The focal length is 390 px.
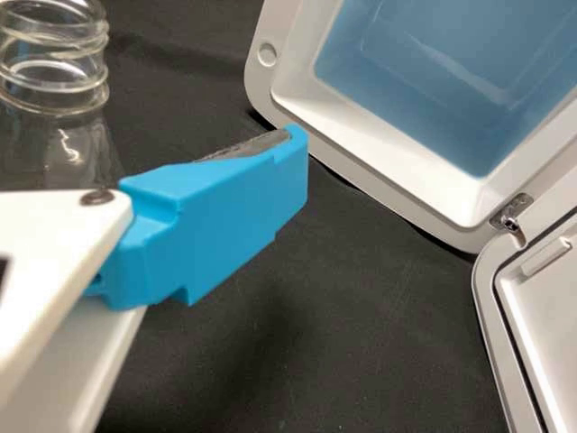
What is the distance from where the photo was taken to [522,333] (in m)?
0.259

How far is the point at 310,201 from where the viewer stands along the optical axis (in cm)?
32.8

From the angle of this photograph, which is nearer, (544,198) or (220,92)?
(544,198)

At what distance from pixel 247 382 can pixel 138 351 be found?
0.059 m

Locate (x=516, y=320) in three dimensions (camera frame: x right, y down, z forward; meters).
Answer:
(0.155, 0.069, 0.266)

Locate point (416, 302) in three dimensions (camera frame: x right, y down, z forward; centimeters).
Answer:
(9.8, 6.3, 29.2)

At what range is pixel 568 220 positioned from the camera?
0.829 ft

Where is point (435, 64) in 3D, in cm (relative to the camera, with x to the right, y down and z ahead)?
(17.7, -18.0, 46.6)

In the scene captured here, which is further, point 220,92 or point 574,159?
point 220,92

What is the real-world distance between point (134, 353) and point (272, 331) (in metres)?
0.077

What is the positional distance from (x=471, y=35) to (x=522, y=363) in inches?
13.80

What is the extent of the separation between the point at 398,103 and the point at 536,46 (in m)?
0.147

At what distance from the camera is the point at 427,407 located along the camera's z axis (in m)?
0.237

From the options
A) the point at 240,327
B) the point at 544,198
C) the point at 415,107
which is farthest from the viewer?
the point at 415,107

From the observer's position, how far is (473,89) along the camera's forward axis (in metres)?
0.461

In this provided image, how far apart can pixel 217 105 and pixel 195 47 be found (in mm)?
102

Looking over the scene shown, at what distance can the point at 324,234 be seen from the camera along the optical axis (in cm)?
30.7

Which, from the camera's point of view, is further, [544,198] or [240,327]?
[544,198]

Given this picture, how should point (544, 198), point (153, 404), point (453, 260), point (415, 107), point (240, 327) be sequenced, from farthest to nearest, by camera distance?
1. point (415, 107)
2. point (453, 260)
3. point (544, 198)
4. point (240, 327)
5. point (153, 404)

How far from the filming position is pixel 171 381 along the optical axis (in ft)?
0.645

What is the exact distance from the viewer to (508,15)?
41.2 cm

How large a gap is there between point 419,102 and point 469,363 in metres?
0.308

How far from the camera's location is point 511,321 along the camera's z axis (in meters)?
0.268
